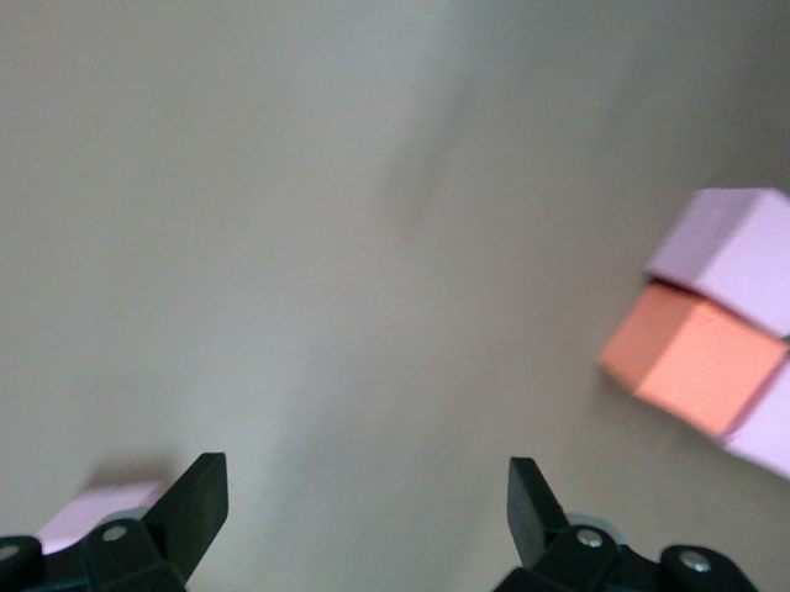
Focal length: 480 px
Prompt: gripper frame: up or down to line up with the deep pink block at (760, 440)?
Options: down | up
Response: down

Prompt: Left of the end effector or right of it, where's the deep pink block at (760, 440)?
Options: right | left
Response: right

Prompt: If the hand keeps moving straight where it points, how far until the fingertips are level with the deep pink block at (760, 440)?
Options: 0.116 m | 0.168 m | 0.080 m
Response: 0.116 m

